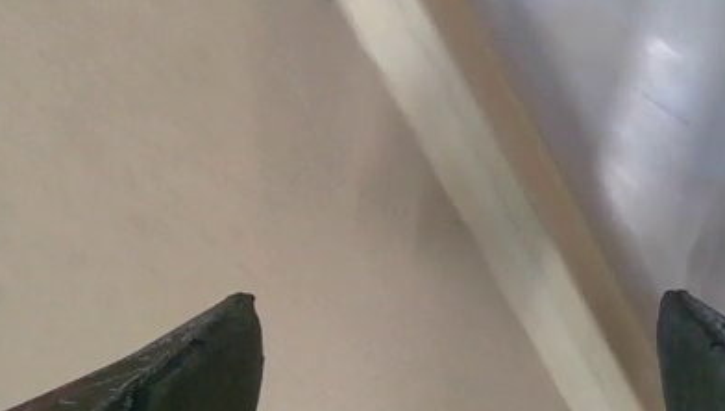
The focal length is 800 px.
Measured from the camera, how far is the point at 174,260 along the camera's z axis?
0.22 m

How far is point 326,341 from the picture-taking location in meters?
0.20

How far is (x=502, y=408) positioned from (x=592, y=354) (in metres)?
0.03

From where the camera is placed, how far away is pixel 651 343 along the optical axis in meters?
0.15

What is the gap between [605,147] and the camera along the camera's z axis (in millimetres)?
142

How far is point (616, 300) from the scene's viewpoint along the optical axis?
154 mm

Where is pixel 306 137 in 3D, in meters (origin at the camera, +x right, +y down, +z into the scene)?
(-0.011, -0.015, 0.177)

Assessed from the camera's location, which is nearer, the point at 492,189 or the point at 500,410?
the point at 492,189

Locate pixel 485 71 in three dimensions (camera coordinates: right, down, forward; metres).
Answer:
(0.023, -0.025, 0.148)

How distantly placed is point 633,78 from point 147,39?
0.11 metres

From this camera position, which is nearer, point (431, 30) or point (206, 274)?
point (431, 30)

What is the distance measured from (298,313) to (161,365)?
9.6cm

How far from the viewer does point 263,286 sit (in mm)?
205

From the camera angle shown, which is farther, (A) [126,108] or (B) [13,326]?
(B) [13,326]

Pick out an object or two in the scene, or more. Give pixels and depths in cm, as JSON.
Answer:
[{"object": "moulding", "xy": [435, 80], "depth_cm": 15.4}, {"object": "board", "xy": [65, 117], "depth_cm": 21.6}]

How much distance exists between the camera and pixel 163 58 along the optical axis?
0.19m

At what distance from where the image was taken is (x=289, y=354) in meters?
0.21

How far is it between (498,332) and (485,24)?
0.07 meters
